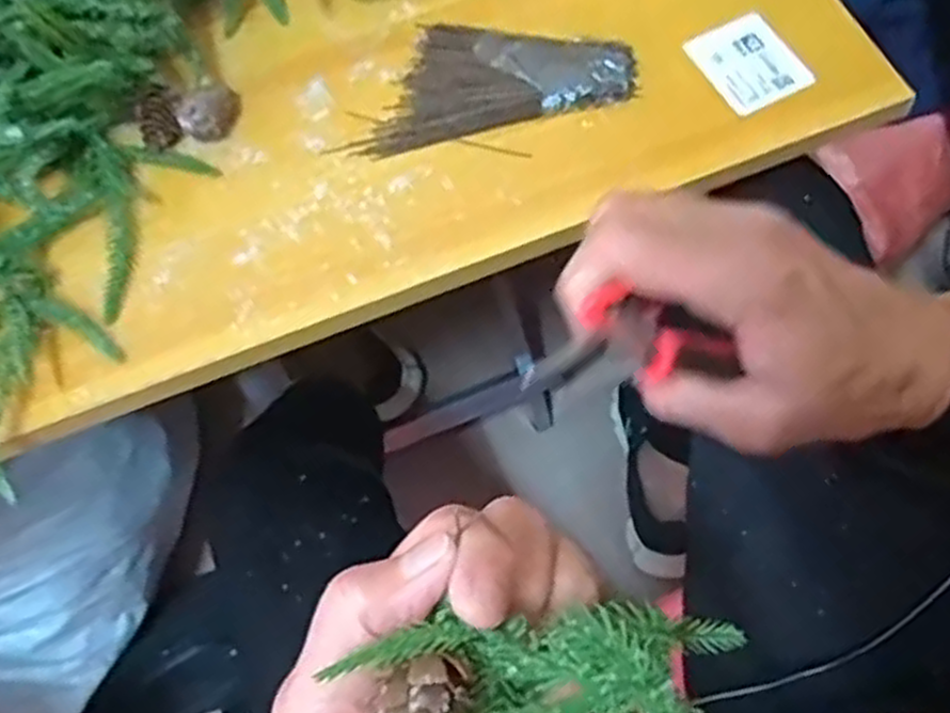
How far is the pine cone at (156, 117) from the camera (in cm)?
44.6
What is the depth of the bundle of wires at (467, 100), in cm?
45.2
